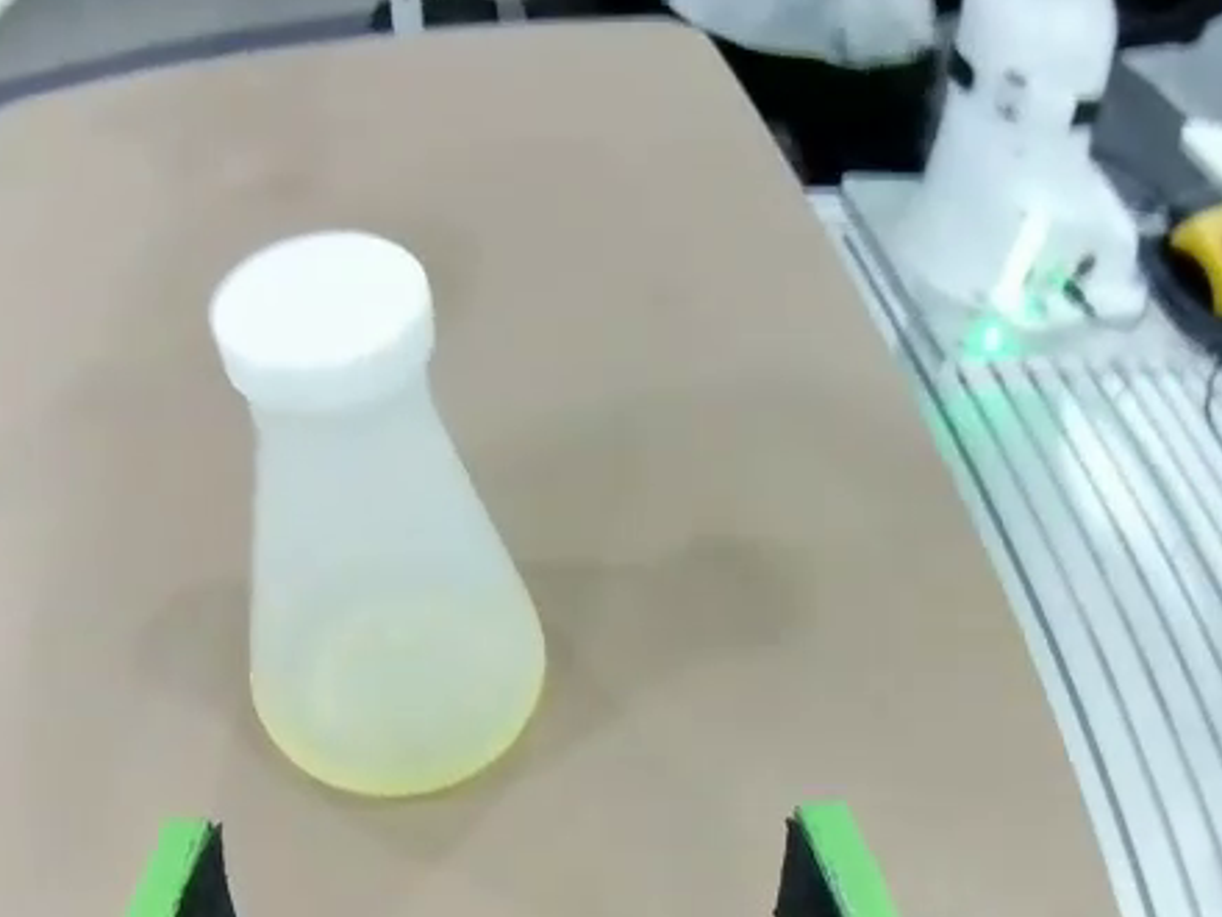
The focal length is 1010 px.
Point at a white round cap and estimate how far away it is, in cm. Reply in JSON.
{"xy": [320, 312], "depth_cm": 22.2}
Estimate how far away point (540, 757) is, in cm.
34.0
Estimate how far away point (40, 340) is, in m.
0.501
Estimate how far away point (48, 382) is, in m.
0.477
